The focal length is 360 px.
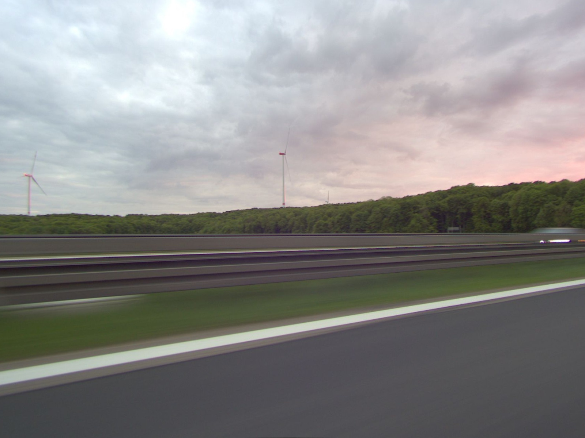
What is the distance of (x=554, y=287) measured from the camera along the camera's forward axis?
8.43m

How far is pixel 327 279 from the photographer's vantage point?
747cm

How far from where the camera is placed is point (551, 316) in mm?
5865

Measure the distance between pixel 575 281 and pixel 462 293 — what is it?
4106mm

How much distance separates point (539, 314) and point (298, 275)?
13.1 ft

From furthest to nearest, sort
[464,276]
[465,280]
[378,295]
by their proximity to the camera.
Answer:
1. [464,276]
2. [465,280]
3. [378,295]

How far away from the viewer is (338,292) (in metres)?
6.66

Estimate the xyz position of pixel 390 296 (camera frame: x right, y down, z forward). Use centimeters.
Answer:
(182, 139, 668)

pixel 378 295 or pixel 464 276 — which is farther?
pixel 464 276

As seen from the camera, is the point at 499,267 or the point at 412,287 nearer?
the point at 412,287

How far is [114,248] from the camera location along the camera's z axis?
4.75 m

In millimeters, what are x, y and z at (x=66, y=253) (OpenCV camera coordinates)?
(-2784, 404, 4437)

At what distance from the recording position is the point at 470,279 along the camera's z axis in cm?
849

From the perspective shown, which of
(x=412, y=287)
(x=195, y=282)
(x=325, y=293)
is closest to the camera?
(x=195, y=282)

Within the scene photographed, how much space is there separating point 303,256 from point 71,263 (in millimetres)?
4725

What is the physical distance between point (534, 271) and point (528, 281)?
1.10m

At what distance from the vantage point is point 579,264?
12.3 meters

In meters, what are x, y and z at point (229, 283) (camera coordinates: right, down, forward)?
(-0.94, 0.93, 5.35)

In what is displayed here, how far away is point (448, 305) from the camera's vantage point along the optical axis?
6426mm

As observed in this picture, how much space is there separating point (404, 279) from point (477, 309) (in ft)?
7.10

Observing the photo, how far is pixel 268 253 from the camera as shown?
8441mm

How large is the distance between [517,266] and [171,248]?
9781 mm

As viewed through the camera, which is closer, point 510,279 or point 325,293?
point 325,293
